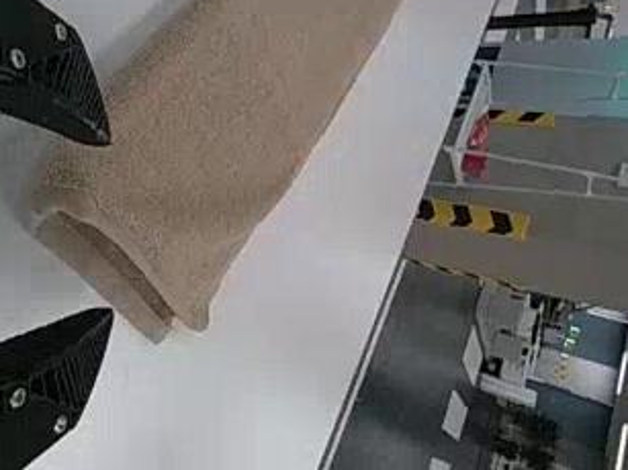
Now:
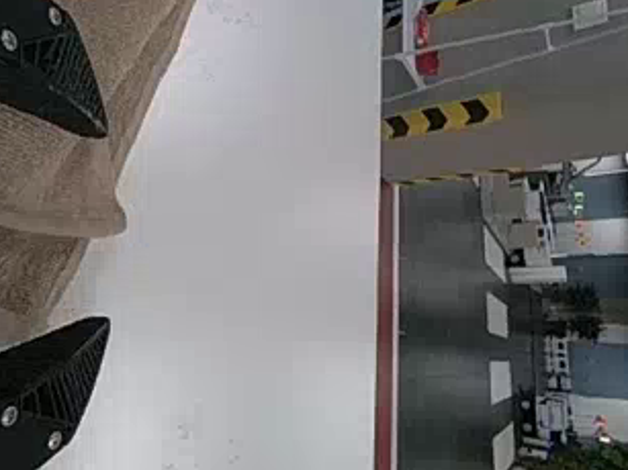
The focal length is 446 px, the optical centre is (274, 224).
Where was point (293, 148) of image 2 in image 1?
[329, 242]
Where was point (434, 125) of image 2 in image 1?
[458, 221]
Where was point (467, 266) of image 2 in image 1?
[443, 357]
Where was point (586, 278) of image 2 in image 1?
[553, 412]
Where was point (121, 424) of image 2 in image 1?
[127, 434]
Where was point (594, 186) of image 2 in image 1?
[592, 326]
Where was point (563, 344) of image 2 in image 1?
[509, 466]
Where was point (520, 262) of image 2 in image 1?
[495, 372]
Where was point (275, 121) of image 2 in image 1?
[322, 217]
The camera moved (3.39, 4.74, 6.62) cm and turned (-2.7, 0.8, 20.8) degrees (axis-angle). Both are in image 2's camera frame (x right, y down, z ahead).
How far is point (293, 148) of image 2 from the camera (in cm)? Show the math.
Match in image 1: (329, 242)
Lens distortion: small
With the camera's turn undone = (329, 242) rotated by (2.7, -0.8, -20.8) degrees = (322, 202)
Disparity in y = 202 - 148 = 54 px
Pixels from centre = 202 - 224 = -22 px
Depth = (focal length · move down - pixels from centre · move ahead) / disparity = (446 · 4.74 - (-22) · 6.62) / 54 = (2114.04 - (-145.64)) / 54 = 2259.68 / 54 = 41.8 cm
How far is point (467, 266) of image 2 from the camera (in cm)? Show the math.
Match in image 1: (443, 357)
Lens distortion: small
With the camera's turn undone = (443, 357) rotated by (2.7, -0.8, -20.8) degrees = (466, 268)
Disparity in y = 268 - 266 = 2 px, too small to triangulate
Estimated depth ≈ 514.8 cm
